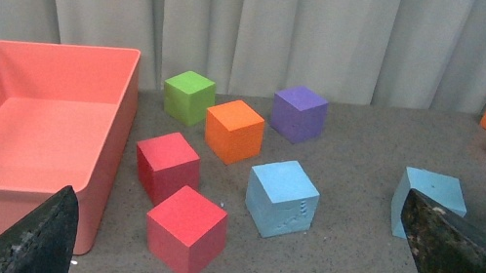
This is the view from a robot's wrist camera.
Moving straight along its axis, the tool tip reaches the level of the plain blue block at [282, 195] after 0.252 m.
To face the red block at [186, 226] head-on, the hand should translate 0.023 m to the left and 0.204 m down.
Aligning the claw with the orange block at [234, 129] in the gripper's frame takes 0.037 m to the right and 0.194 m down.
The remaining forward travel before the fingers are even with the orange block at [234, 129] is 0.378 m.
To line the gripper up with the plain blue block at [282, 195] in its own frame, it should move 0.079 m to the right and 0.206 m down.
